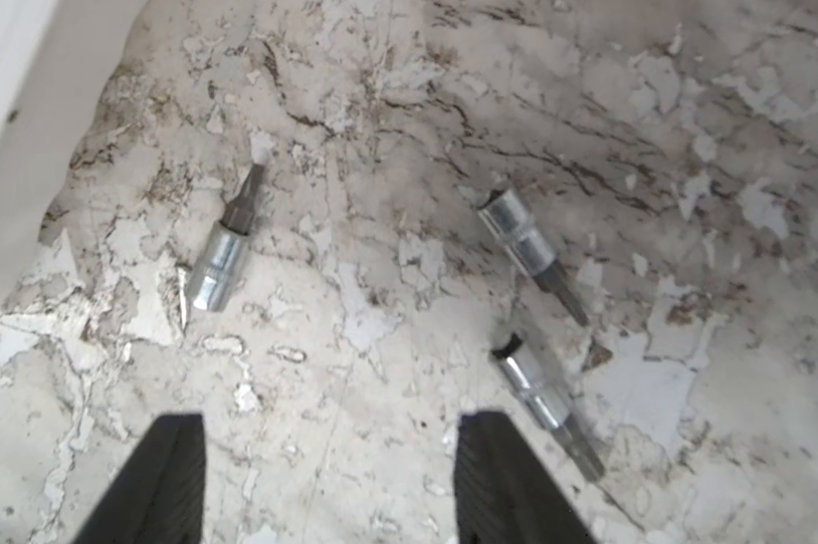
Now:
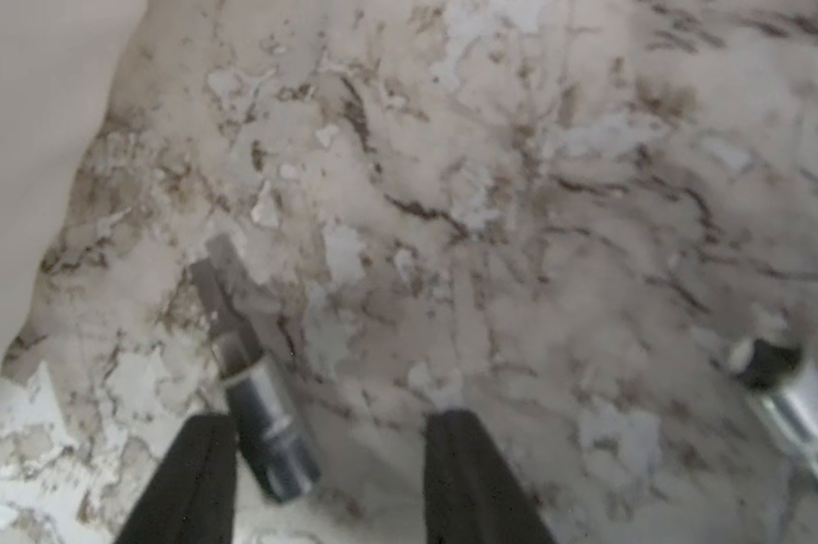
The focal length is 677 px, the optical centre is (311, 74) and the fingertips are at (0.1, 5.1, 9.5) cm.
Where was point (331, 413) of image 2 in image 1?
[252, 252]
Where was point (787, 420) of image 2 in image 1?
[497, 220]
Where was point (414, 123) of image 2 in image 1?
[304, 69]
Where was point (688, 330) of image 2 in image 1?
[458, 188]
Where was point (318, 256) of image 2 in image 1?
[246, 151]
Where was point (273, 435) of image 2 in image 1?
[223, 263]
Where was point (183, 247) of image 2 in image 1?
[162, 148]
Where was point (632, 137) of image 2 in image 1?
[425, 76]
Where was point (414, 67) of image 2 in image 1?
[305, 36]
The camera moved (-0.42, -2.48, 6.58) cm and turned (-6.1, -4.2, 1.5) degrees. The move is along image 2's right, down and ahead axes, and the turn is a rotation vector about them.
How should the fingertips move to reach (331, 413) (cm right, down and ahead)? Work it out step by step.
In image 1: (252, 252)
Lens distortion: small
With the camera's turn undone = (252, 252) rotated by (6.1, 4.2, -1.5) degrees = (306, 177)
Parallax in y = 177 - 413 = -236 px
Pixels from centre = 177 - 74 = 103 px
Depth = (focal length × move down - pixels from centre × move ahead) / parallax = (677 × (-2.48) - 103 × 6.58) / (-236) = (-1678.96 - 677.74) / (-236) = -2356.7 / (-236) = 10.0 cm
Right of the camera ≈ 0.3 cm
Down from the camera ≈ 4.7 cm
Offset = (right, down, depth) - fingertips = (0.3, 4.7, 10.0) - (0.1, 5.1, 9.5) = (0.2, -0.4, 0.5) cm
Between the fingers? maybe
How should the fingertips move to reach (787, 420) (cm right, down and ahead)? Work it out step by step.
In image 1: (497, 220)
Lens distortion: small
With the camera's turn undone = (497, 220) rotated by (6.1, 4.2, -1.5) degrees = (551, 143)
Parallax in y = 143 - 420 = -277 px
Pixels from centre = 143 - 74 = 69 px
Depth = (focal length × move down - pixels from centre × move ahead) / parallax = (677 × (-2.48) - 69 × 6.58) / (-277) = (-1678.96 - 454.02) / (-277) = -2132.98 / (-277) = 7.7 cm
Right of the camera ≈ 5.4 cm
Down from the camera ≈ 3.7 cm
Offset = (right, down, depth) - fingertips = (5.4, 3.7, 7.7) - (0.1, 5.1, 9.5) = (5.3, -1.4, -1.8) cm
Between the fingers? no
